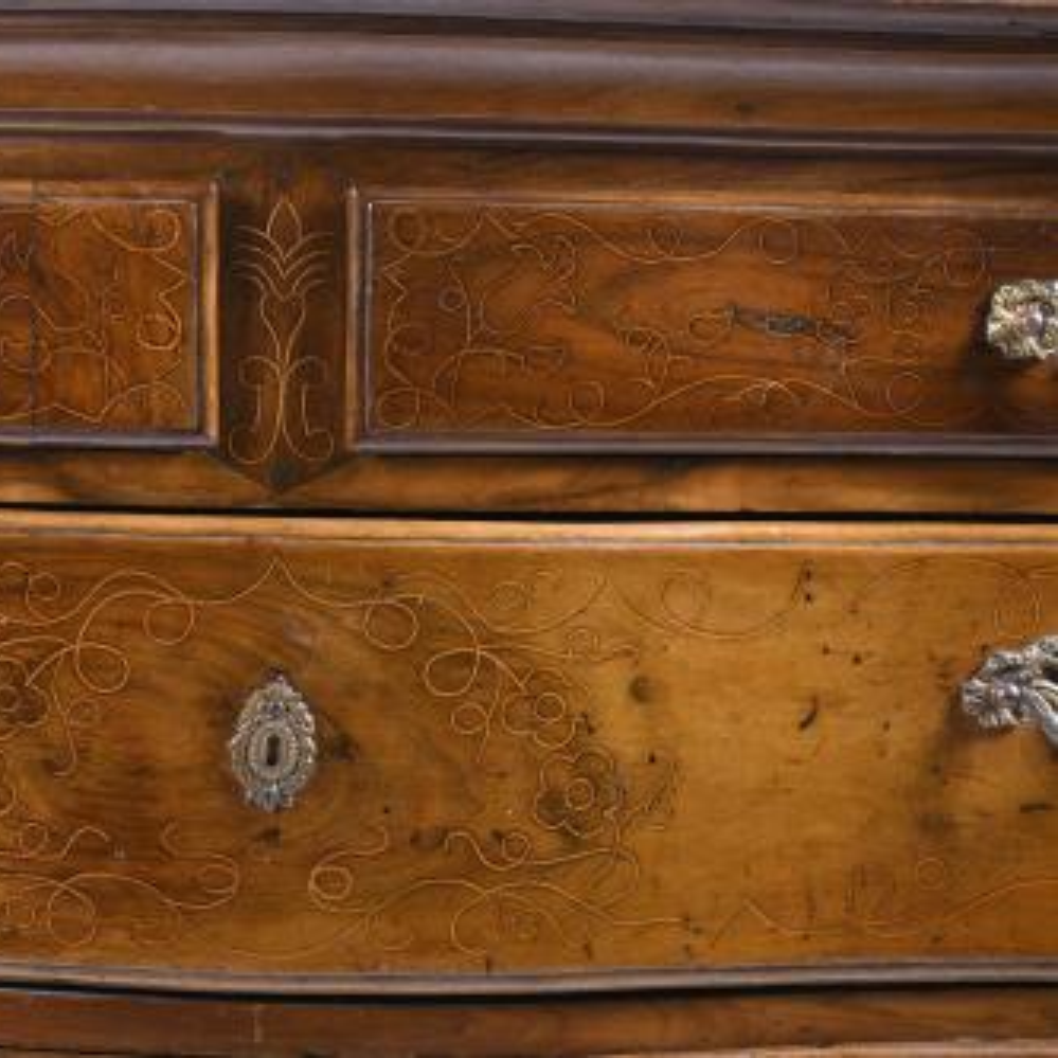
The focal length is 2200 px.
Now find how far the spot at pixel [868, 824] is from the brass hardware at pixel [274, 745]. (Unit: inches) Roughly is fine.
The segment joining the brass hardware at pixel [274, 745] and the spot at pixel [868, 824] has a length of 12 inches.
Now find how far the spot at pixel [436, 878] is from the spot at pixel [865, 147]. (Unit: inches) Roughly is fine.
The segment joining the spot at pixel [865, 147] and the spot at pixel [436, 878] has a length of 17 inches.
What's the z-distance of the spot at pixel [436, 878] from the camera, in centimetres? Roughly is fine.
The z-distance from the camera to the spot at pixel [436, 878] is 115 centimetres.
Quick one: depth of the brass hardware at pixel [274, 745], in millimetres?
From where the picture was taken, the brass hardware at pixel [274, 745] is about 1122 millimetres away.
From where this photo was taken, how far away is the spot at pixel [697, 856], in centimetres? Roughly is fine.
Along the camera's viewing axis, the spot at pixel [697, 856] is 115 centimetres out.
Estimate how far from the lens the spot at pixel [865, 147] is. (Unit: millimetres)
Along the camera's viewing axis, the spot at pixel [865, 147] is 1105 millimetres out.
